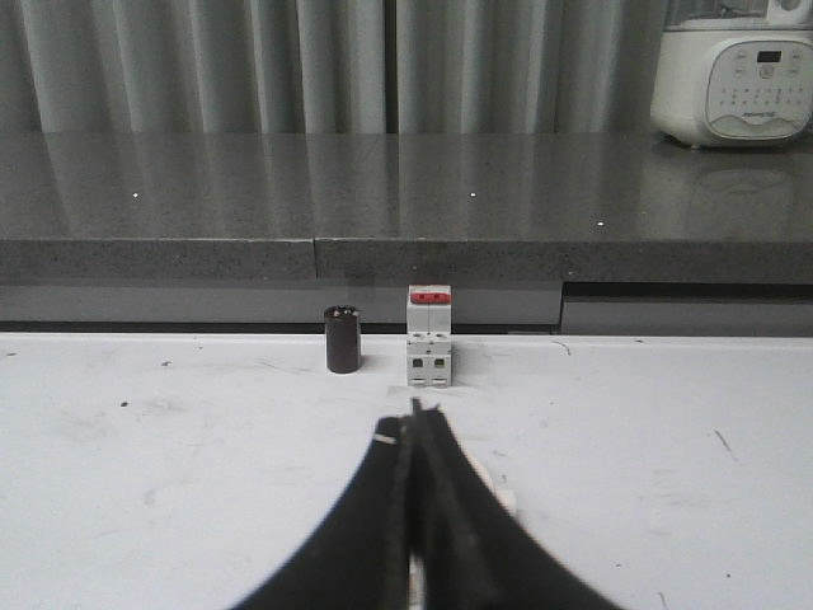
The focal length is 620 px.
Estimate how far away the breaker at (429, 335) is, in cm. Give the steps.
Real span ≈ 3.5 cm
Edges: (407, 335), (451, 335)
Span in the image = 451 - 407 = 44 px
Depth = focal length · real span / span in the image = 620 · 3.5 / 44 = 49.3 cm
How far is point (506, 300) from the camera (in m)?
0.591
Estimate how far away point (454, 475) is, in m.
0.089
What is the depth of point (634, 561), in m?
0.343
